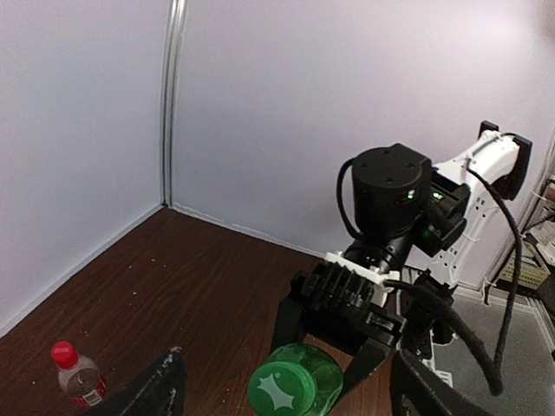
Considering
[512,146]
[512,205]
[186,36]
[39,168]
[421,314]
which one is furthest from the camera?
[186,36]

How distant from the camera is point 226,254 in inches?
27.62

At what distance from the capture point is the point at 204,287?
1.950ft

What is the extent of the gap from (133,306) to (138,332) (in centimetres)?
6.7

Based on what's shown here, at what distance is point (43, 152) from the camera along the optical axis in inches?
16.37

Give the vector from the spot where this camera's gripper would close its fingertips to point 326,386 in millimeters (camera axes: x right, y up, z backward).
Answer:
(25, -54, -68)

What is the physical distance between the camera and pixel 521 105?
49.1 cm

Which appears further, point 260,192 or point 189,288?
point 260,192

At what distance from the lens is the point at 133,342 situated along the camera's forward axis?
436 mm

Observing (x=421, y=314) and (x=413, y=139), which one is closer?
(x=421, y=314)

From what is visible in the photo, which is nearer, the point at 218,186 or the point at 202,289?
the point at 202,289

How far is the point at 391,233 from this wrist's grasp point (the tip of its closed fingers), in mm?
168

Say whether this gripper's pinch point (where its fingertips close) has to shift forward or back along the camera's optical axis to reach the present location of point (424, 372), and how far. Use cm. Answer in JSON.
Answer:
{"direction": "back", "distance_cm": 2.1}

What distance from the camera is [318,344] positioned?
51.8 centimetres

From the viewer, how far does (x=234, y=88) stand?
2.270 ft

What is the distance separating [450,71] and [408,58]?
0.101 metres

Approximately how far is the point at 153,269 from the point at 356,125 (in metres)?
0.573

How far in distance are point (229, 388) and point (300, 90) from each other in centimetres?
63.6

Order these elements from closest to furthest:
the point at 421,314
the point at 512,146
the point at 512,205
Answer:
the point at 512,146
the point at 421,314
the point at 512,205

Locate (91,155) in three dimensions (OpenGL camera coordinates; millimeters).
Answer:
(-435, 137, -546)

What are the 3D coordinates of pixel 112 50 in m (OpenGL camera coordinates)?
(-0.383, 0.367, -0.496)

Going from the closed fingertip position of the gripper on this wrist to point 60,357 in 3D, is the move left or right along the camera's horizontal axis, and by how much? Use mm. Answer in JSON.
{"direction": "left", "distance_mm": 254}

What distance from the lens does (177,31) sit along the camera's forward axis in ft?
2.114

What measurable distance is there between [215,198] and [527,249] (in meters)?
1.154

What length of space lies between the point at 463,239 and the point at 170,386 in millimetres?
514

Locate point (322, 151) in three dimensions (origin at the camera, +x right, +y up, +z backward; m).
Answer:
(0.090, 0.160, -0.698)

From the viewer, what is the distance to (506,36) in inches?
17.18
